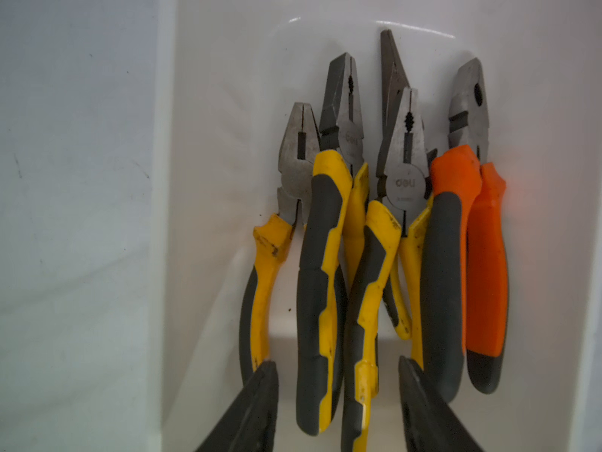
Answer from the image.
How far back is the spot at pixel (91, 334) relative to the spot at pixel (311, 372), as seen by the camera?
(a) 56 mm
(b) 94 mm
(a)

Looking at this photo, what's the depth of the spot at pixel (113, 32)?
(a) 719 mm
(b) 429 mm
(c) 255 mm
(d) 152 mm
(d)

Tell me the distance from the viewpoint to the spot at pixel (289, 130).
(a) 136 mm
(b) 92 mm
(a)

